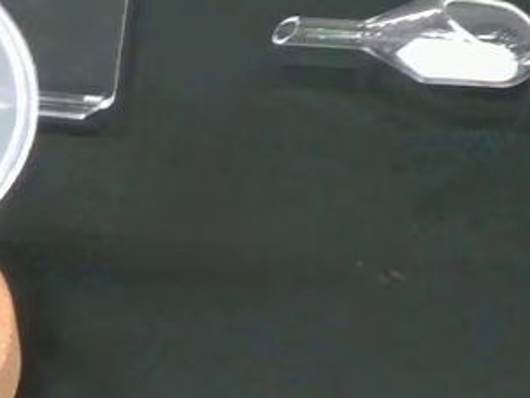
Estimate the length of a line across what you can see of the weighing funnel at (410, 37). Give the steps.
Actual size ≈ 3.0 cm
Edges: (408, 75), (412, 2)
Size in pixels = √((412 − 408)² + (75 − 2)²) = 73 px
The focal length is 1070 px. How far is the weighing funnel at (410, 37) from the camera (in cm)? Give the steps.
Distance = focal length × actual size / size in pixels = 1070 × 3.0 / 73 = 44.0 cm
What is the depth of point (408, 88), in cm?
43.7
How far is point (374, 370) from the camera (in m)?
0.365
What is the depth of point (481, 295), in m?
0.383
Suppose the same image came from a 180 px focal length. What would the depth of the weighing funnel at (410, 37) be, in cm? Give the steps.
Distance = focal length × actual size / size in pixels = 180 × 3.0 / 73 = 7.4 cm
